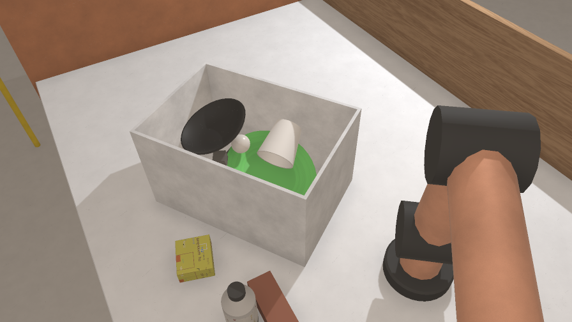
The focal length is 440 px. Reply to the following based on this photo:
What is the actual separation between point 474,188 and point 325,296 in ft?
1.46

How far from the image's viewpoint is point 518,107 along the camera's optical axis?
3.545 feet

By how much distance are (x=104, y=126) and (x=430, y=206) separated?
0.90 metres

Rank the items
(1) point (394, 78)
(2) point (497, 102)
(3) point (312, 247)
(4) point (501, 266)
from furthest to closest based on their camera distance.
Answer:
(1) point (394, 78), (2) point (497, 102), (3) point (312, 247), (4) point (501, 266)

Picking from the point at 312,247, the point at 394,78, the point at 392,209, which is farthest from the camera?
the point at 394,78

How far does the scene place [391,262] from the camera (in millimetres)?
856

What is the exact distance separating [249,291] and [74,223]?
142.8 centimetres

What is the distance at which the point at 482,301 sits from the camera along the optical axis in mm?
421

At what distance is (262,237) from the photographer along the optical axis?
2.923ft

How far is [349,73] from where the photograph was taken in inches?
52.73

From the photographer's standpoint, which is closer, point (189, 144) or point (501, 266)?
point (501, 266)

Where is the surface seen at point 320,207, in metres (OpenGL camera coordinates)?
(0.065, -0.088, -0.842)

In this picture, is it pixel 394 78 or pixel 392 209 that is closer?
pixel 392 209

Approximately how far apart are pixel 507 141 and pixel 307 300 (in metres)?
0.49

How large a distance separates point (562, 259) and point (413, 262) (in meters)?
0.34

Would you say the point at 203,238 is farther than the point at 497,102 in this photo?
No

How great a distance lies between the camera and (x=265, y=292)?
818 millimetres

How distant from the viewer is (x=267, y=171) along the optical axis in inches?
37.79

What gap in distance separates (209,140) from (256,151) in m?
0.11

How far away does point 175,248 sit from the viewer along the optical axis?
892 mm

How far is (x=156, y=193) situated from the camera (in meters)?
0.99

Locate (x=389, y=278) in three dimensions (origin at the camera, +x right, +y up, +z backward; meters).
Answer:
(0.199, -0.226, -0.851)

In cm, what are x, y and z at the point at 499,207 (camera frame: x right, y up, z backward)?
(22.9, -5.0, -47.2)
